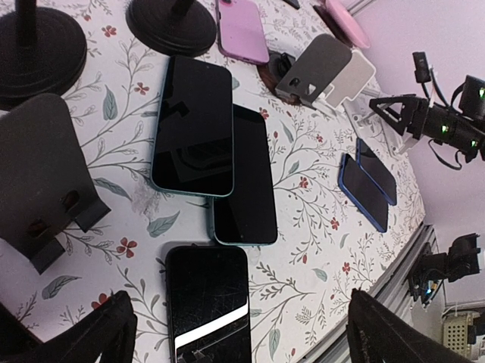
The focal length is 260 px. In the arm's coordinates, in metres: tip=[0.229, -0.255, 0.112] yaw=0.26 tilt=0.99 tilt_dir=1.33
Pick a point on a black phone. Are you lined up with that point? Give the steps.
Black phone: at (208, 290)
Where the gripper would land if it went straight down: (157, 289)
Error right in the image ≈ 0.039 m
Error up in the image ≈ 0.001 m
Image right, in the arm's axes = (cos(yaw), sin(yaw)) = (cos(0.26), sin(0.26)) = (0.966, 0.257)
Image up, in the arm's axes = (-sin(yaw), cos(yaw)) = (-0.257, 0.966)
Move = error right × image right + error up × image up = 0.039 × (0.966, 0.257) + 0.001 × (-0.257, 0.966) = (0.037, 0.011) m
Target = tip + move = (0.229, -0.255) + (0.037, 0.011) = (0.266, -0.244) m
Length of the move = √(0.037² + 0.011²) = 0.039 m
Lined up (within 0.02 m)? 0.039 ≥ 0.02, so no
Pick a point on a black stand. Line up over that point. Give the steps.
Black stand: at (172, 26)
Where the gripper would land if it went straight down: (157, 289)
Error right in the image ≈ -0.027 m (measured parallel to the ground, though from here the point appears right of the landing spot)
Error up in the image ≈ 0.253 m
Image right, in the arm's axes = (cos(yaw), sin(yaw)) = (cos(0.26), sin(0.26)) = (0.966, 0.257)
Image up, in the arm's axes = (-sin(yaw), cos(yaw)) = (-0.257, 0.966)
Move = error right × image right + error up × image up = -0.027 × (0.966, 0.257) + 0.253 × (-0.257, 0.966) = (-0.091, 0.237) m
Target = tip + move = (0.229, -0.255) + (-0.091, 0.237) = (0.138, -0.018) m
Length of the move = √((-0.091)² + 0.237²) = 0.254 m
Already lined up (within 0.02 m)? 0.254 ≥ 0.02, so no
